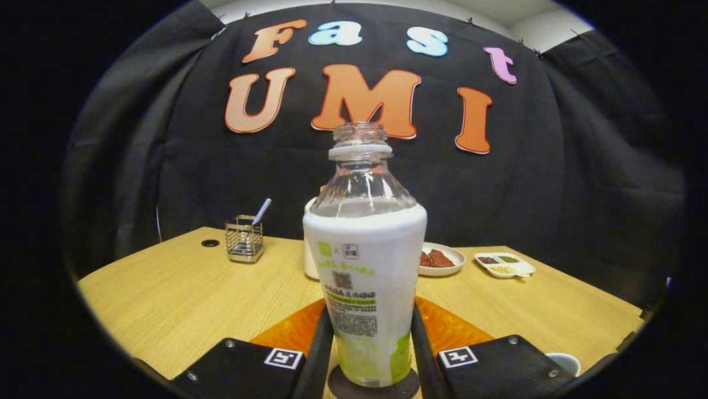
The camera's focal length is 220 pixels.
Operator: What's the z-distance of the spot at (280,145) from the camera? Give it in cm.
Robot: About 64.6 cm
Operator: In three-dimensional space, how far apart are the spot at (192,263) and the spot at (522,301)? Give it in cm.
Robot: About 59.5 cm
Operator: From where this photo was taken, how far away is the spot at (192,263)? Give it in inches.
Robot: About 12.0 in
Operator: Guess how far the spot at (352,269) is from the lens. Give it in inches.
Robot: About 3.4 in
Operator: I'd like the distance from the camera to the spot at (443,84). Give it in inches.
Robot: About 25.2 in
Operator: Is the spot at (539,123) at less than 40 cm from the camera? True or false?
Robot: False
